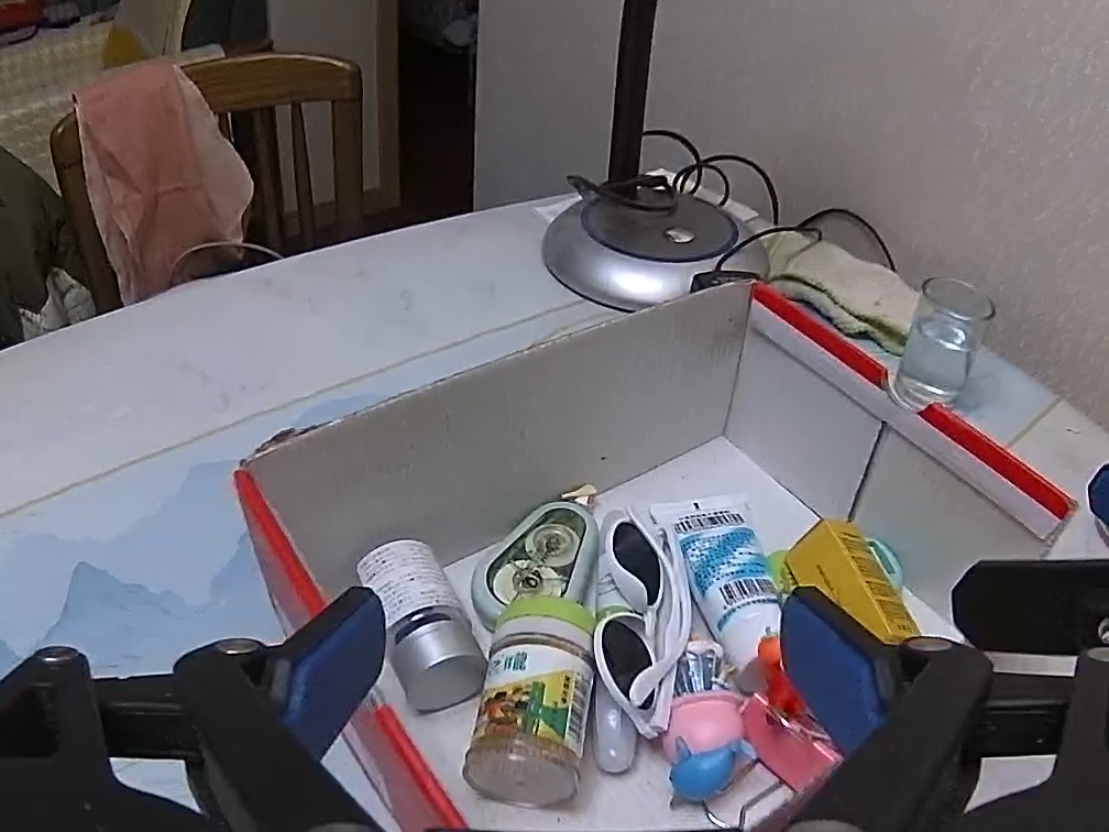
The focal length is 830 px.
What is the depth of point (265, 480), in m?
0.31
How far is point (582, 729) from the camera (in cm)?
30.7
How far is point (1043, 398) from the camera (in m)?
0.57
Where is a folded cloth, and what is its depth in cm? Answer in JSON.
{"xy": [846, 286], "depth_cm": 64.4}
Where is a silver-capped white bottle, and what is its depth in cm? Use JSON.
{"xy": [423, 623], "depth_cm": 33.2}
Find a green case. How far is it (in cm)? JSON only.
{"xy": [539, 557], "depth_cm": 39.2}
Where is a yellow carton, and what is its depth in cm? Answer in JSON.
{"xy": [852, 572], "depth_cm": 36.6}
